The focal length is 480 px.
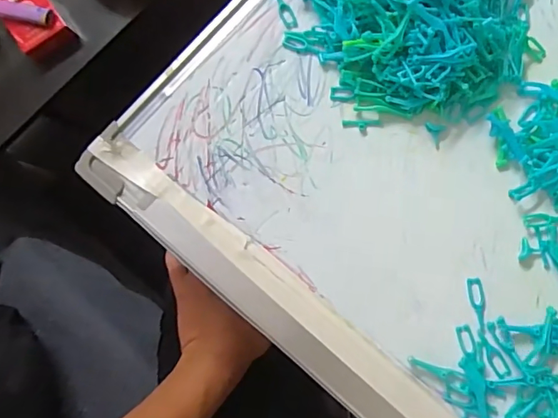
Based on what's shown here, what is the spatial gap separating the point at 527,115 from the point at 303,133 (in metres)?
0.193

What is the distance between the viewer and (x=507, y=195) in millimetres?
373

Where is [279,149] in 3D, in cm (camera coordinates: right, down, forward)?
(0.2, -5.1, 40.9)

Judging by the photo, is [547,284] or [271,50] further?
[271,50]

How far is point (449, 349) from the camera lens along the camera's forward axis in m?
0.367

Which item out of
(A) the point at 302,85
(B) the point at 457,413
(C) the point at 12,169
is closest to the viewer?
(B) the point at 457,413

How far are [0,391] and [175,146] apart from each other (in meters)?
0.362

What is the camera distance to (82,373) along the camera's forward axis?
0.638 m

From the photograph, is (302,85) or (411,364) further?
(302,85)

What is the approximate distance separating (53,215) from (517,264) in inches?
23.85

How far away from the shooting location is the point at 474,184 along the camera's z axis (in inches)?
14.94

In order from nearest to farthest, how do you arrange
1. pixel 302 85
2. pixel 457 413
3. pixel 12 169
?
1. pixel 457 413
2. pixel 302 85
3. pixel 12 169

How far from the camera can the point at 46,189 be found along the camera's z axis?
0.692 metres

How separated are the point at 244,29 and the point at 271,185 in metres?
0.148

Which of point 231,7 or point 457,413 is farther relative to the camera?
point 231,7

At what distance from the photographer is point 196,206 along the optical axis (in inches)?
15.94

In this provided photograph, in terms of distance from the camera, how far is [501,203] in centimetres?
37.4

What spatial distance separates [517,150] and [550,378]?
179mm

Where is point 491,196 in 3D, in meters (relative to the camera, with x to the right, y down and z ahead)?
(0.176, -0.010, 0.376)

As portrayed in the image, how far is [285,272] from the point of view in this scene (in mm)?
393

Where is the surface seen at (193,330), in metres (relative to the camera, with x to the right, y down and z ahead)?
(-0.081, 0.118, 0.502)

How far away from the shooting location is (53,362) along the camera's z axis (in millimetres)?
616

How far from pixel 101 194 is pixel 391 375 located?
27.4cm
